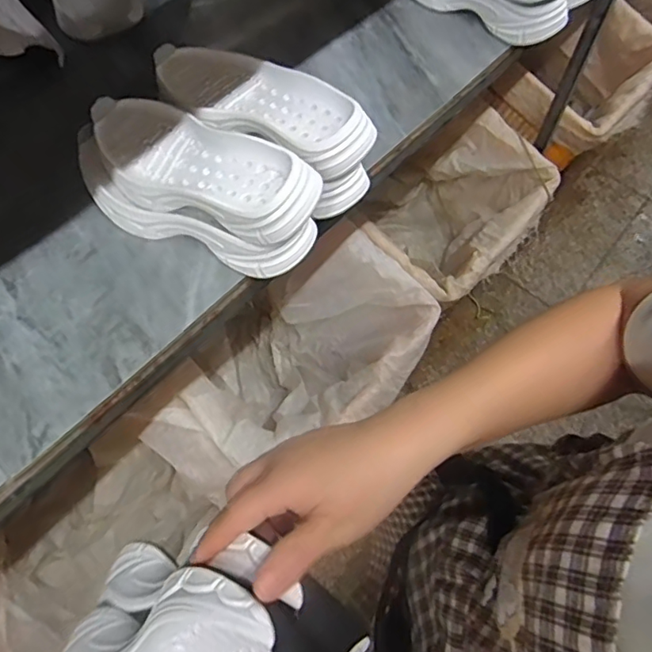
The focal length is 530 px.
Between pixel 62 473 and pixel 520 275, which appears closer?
pixel 62 473

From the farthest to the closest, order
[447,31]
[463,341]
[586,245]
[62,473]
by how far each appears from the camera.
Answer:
[586,245] → [463,341] → [62,473] → [447,31]

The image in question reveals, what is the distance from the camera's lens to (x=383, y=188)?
1.406 m

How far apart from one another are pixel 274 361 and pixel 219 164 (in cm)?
80.8

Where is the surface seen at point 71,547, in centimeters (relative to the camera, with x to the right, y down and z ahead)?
(-53.0, 46.0, 114.0)

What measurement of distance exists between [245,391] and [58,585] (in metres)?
0.550

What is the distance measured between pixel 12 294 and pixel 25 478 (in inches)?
7.16

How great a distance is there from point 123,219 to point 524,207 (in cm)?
91.7

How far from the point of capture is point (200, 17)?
2.390ft

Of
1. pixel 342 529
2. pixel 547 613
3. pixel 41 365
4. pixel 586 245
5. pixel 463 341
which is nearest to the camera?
pixel 547 613

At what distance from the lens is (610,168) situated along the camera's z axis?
187.2 cm

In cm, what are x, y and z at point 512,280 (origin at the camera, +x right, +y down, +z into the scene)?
(59.2, -14.6, 164.9)

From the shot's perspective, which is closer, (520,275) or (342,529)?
(342,529)

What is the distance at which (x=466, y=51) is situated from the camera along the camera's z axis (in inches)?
27.93

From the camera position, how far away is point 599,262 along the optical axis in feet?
5.620

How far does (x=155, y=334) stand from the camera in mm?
506

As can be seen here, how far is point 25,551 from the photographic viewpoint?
1.165 metres

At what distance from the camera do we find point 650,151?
1924mm

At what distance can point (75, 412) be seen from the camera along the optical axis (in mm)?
473

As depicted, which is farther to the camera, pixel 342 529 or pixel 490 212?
pixel 490 212

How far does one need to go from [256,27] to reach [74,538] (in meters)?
1.048

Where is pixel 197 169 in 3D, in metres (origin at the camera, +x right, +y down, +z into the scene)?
(-0.127, -0.155, 0.525)

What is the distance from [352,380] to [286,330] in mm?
317
